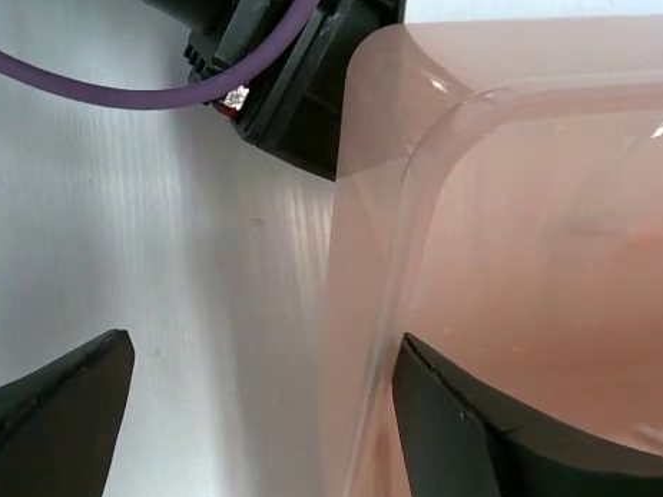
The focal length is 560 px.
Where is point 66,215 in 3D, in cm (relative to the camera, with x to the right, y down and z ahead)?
(-14.0, -1.8, 28.6)

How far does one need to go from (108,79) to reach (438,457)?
0.257 m

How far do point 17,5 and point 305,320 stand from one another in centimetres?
22.0

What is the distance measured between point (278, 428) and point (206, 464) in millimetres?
46

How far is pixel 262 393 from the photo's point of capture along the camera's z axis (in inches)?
12.41

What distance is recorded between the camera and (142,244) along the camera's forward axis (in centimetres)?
29.5

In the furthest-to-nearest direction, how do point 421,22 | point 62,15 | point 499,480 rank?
point 421,22, point 62,15, point 499,480

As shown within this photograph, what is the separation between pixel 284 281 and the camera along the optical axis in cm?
31.2

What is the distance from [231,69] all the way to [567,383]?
0.258 metres

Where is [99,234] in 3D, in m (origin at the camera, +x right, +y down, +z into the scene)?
(-0.123, -0.008, 0.290)

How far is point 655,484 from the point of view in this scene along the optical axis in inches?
1.83

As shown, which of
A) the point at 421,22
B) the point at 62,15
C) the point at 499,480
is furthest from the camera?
the point at 421,22

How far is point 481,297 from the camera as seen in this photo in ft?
0.992

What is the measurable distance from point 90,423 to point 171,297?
19.1 centimetres

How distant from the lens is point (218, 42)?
0.642 ft

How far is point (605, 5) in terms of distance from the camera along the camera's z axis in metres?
0.331

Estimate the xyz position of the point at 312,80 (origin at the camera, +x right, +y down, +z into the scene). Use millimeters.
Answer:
(-7, -58, 197)

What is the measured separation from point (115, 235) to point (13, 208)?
2.11 inches

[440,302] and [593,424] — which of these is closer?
[440,302]

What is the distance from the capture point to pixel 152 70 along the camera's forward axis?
0.944 ft

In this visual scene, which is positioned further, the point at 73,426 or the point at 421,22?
the point at 421,22

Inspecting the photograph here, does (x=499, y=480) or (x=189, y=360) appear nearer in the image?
(x=499, y=480)

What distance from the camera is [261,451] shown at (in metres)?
0.319
